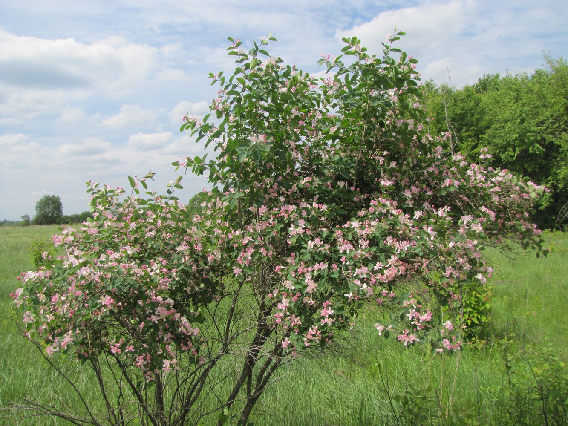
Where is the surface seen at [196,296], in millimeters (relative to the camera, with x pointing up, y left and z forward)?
(-578, 606, 2740)

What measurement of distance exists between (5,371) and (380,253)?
485cm

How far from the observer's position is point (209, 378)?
13.7 ft

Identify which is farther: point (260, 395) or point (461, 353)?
point (461, 353)

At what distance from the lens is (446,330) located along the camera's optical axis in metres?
2.15

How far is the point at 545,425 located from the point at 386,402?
4.04 ft

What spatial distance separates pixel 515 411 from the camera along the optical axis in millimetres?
3404

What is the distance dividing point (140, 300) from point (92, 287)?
0.84 feet

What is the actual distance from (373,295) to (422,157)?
40.3 inches

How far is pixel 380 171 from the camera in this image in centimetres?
261

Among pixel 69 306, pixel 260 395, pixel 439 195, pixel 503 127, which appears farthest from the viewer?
pixel 503 127

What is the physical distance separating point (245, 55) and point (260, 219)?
104 centimetres

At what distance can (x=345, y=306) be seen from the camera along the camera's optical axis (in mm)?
2350

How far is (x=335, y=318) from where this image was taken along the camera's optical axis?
213cm

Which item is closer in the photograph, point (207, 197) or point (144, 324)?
point (144, 324)

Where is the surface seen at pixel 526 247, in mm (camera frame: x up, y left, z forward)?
(-221, -1561, 2559)

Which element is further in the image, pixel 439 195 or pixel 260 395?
pixel 260 395

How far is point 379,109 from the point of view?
8.29 ft

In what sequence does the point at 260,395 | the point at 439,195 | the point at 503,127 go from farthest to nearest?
the point at 503,127, the point at 260,395, the point at 439,195

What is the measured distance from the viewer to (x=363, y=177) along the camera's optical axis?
2.70 metres

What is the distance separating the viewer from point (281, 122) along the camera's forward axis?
2.62m

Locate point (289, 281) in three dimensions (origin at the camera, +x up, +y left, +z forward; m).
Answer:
(-0.37, -0.03, 2.15)

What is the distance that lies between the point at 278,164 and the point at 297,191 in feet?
0.78
